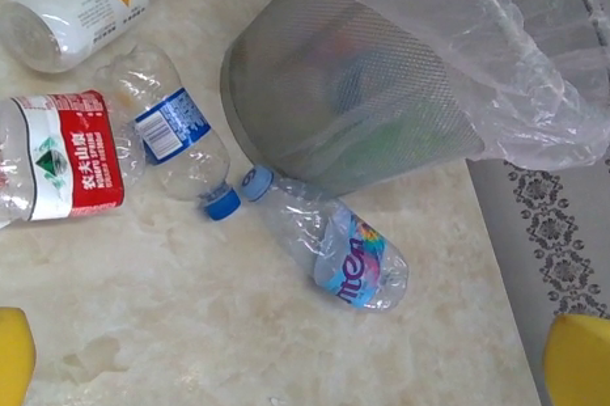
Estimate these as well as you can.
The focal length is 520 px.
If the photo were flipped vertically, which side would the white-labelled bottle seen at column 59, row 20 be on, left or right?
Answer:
left
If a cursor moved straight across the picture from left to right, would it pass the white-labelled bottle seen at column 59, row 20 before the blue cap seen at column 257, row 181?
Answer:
yes
